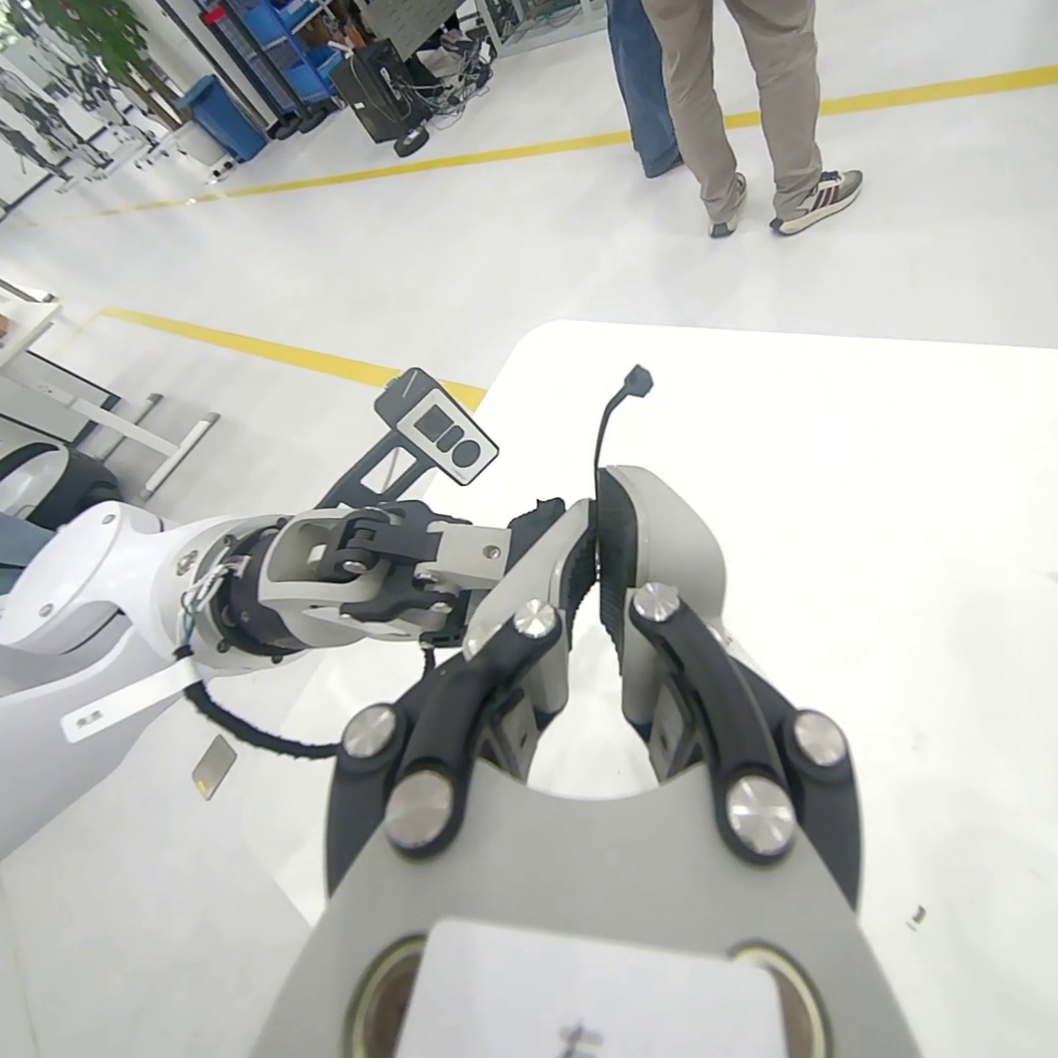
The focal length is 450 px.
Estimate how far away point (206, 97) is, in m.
3.83
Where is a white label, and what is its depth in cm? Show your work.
Pixel: (491, 990)
Edges: (415, 988), (775, 988)
Apparent size = 775 - 415 = 360 px
Real size ≈ 3.6 cm
Distance from the camera = focal length · real size / apparent size = 450 · 3.6 / 360 = 4.5 cm
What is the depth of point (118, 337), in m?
3.22
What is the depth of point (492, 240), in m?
2.18
